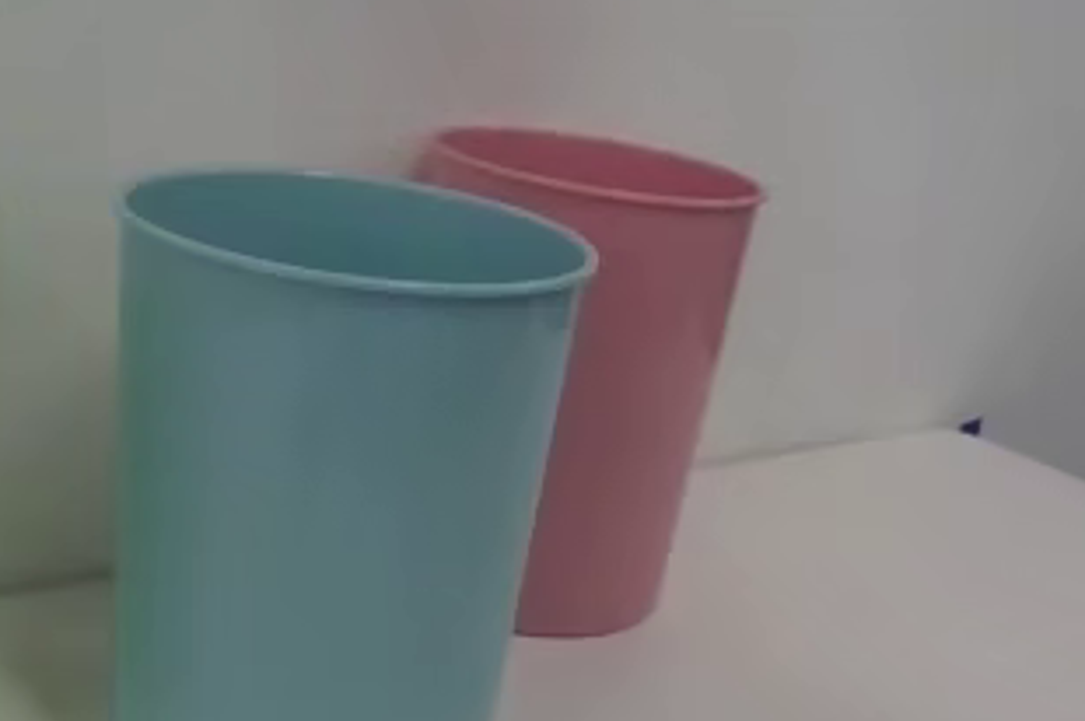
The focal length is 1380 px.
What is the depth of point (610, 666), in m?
0.680
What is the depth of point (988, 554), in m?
0.884
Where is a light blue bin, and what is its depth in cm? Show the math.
Pixel: (323, 523)
Endpoints: (117, 509), (525, 546)
Size in the image = √((525 − 117)² + (546 − 509)²) = 410 px
True size ≈ 14.2 cm
Depth = focal length × true size / size in the image = 1380 × 14.2 / 410 = 47.8 cm
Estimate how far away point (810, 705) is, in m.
0.671
